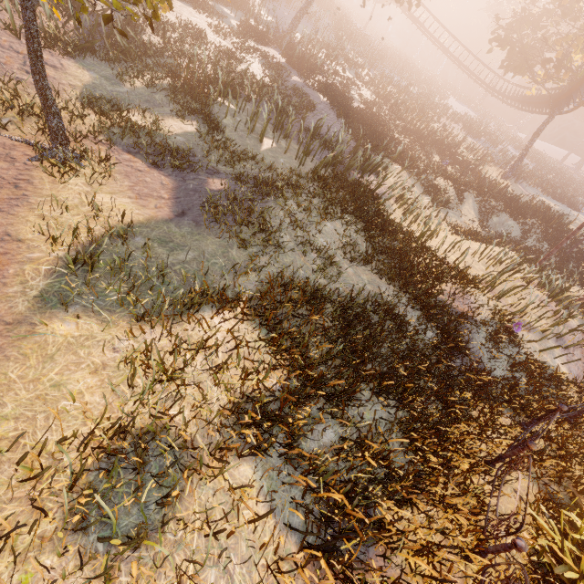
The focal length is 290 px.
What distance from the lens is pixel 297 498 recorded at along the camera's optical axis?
344 centimetres

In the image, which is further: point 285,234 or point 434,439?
point 285,234

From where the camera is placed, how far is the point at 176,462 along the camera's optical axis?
9.52 feet

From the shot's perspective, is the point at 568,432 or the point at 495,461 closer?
the point at 495,461

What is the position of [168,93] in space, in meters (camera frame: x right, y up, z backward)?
(-4.13, 6.63, -9.75)

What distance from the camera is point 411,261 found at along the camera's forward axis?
31.9ft

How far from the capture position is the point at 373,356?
19.1 ft

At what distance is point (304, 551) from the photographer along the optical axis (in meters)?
3.04

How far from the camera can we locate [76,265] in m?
4.38

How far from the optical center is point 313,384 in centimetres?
429

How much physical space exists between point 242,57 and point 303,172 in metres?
9.98

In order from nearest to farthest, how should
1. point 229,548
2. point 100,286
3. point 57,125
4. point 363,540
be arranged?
point 229,548, point 363,540, point 100,286, point 57,125

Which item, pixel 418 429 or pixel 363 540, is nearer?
pixel 363 540

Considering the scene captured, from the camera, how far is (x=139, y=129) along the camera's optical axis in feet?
25.0

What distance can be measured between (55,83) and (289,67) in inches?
625

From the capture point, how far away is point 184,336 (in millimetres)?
4176

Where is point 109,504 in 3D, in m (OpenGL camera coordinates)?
(-1.66, -1.94, -2.67)

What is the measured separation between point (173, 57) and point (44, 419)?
1371cm

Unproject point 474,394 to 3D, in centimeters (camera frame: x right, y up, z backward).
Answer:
(479, -269, -764)

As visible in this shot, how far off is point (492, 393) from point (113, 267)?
8782 mm

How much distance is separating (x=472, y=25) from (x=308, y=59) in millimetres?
82475

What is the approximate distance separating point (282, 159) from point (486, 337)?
28.7 ft

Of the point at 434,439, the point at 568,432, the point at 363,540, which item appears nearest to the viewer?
the point at 363,540
